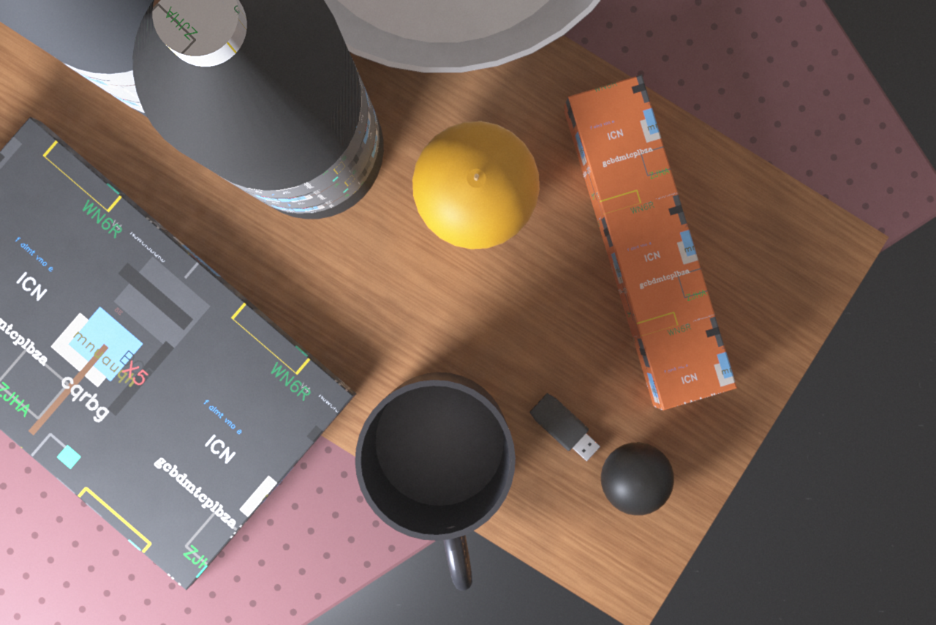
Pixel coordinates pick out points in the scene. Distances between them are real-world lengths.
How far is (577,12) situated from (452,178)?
0.406ft

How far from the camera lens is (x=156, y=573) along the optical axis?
724 mm

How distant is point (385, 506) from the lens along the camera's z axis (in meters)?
0.642

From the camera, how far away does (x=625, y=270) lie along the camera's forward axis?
689 mm

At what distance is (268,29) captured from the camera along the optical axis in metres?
0.450

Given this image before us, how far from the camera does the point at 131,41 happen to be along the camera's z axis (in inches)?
20.98

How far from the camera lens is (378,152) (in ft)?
2.276

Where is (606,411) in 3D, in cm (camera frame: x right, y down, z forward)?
(8.4, 6.0, 72.5)

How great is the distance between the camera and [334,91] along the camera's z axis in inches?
19.32

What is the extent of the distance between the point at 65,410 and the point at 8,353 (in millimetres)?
47

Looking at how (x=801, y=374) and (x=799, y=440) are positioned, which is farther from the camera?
(x=799, y=440)

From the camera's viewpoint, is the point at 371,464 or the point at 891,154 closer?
the point at 371,464

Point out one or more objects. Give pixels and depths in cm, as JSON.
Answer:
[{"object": "bottle", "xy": [261, 99], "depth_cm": 46.1}]

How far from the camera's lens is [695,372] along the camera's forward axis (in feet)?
2.258

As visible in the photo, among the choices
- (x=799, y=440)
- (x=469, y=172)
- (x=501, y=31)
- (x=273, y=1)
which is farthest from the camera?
(x=799, y=440)

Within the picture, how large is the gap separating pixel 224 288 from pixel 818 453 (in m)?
0.865

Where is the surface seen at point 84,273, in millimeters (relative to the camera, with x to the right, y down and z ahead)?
(-226, -23, 705)

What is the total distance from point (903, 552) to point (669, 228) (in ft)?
2.724
